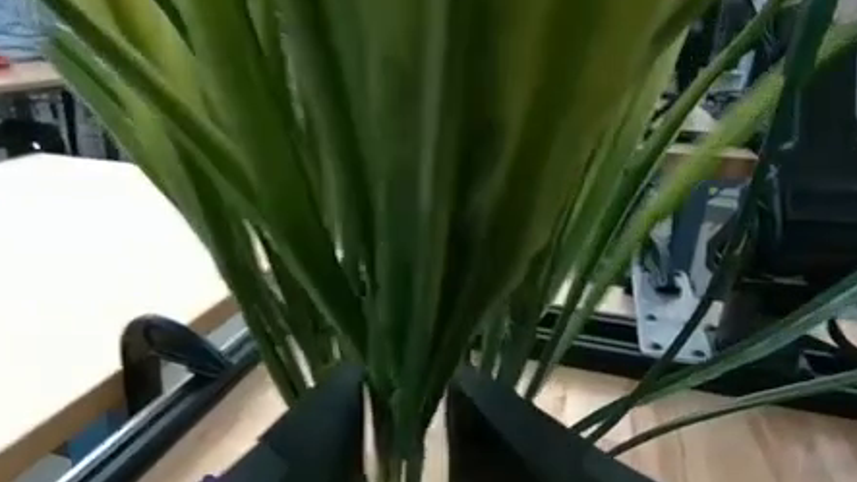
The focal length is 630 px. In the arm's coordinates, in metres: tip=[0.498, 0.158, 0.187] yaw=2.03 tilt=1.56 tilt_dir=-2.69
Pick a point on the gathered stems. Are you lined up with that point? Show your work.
Gathered stems: at (401, 397)
Going straight down, the gripper lands: below the picture
Error right in the picture ≈ -0.003 m
Error up in the picture ≈ -0.011 m, after correcting for the viewing angle (in raw pixels, the point is above the landing spot)
Picture right, in the arm's axes = (cos(yaw), sin(yaw)) = (cos(2.03), sin(2.03)) = (-0.443, 0.896)
Picture up, in the arm's axes = (-sin(yaw), cos(yaw)) = (-0.896, -0.443)
Move = error right × picture right + error up × picture up = -0.003 × (-0.443, 0.896) + (-0.011) × (-0.896, -0.443) = (0.011, 0.002) m
New position = tip + move = (0.498, 0.158) + (0.011, 0.002) = (0.509, 0.160) m
Length of the move = √(0.011² + 0.002²) = 0.011 m
Lined up (within 0.02 m)? 0.011 < 0.02, so yes
